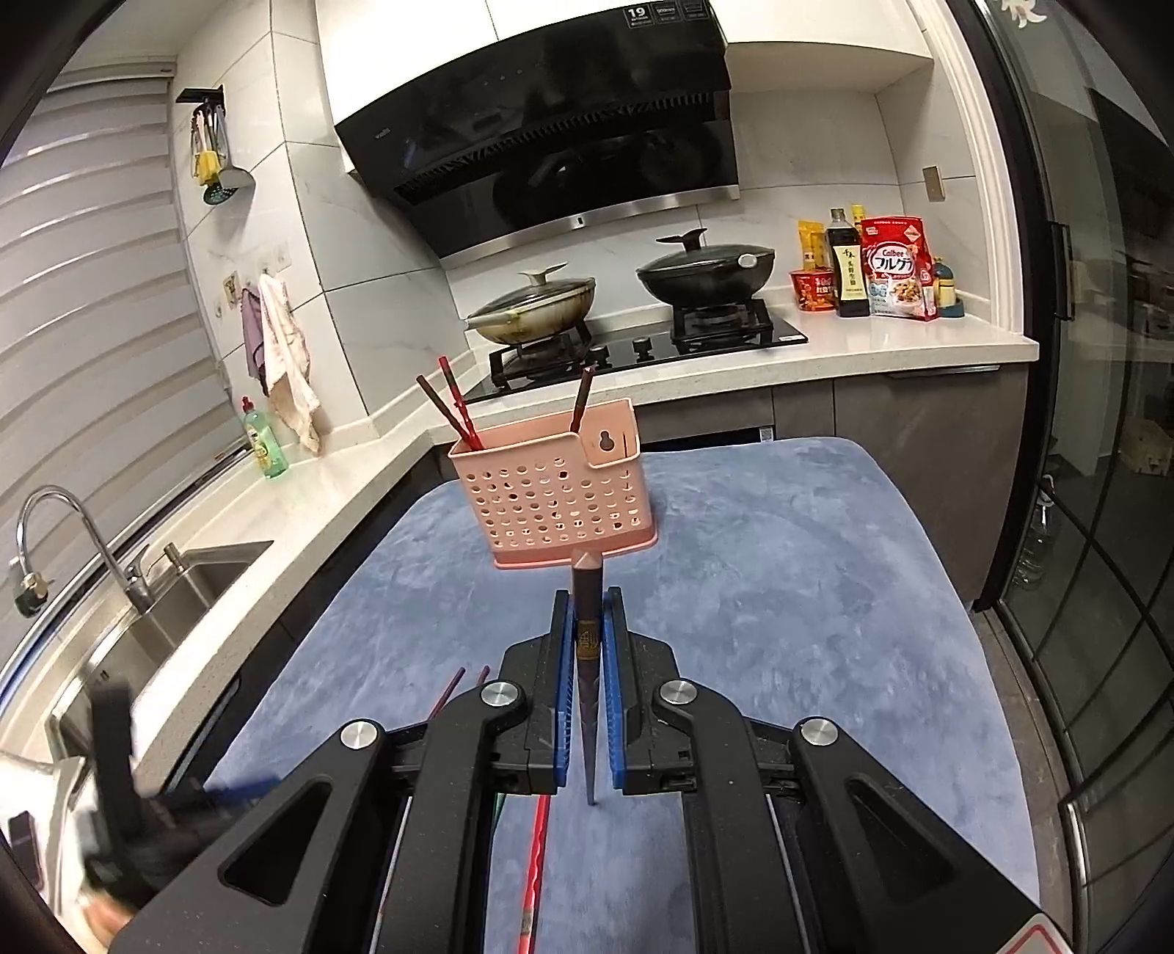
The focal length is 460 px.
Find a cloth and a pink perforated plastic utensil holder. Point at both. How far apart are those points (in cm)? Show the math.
Cloth: pixel (295, 402), depth ≈ 85.1 cm
Pink perforated plastic utensil holder: pixel (548, 492), depth ≈ 44.5 cm
Offset across the image ≈ 65.2 cm
Depth offset = 85.1 - 44.5 = 40.6 cm
Total distance = √(offset across the image² + depth offset²) = √(65.2² + 40.6²) = 76.8 cm
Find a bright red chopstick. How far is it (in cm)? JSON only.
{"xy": [458, 398], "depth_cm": 47.4}
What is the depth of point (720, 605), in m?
0.37
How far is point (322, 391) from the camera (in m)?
0.89
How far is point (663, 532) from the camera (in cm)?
48.8
